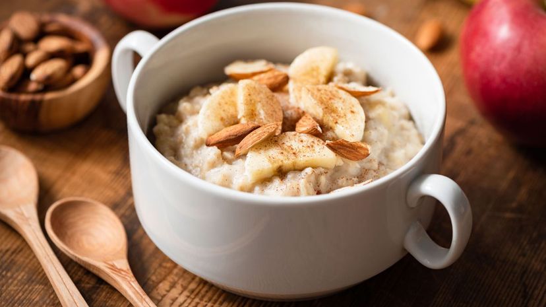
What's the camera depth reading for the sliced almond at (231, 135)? 14.7 inches
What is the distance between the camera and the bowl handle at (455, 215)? 13.5 inches
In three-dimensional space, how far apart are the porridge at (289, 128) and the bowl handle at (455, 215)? 3.2 inches
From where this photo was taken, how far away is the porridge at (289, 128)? 15.4 inches
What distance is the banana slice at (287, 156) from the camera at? 14.3 inches
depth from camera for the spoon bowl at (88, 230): 15.9 inches
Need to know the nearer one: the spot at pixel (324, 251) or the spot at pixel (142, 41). the spot at pixel (324, 251)
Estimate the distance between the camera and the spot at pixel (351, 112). 15.1 inches
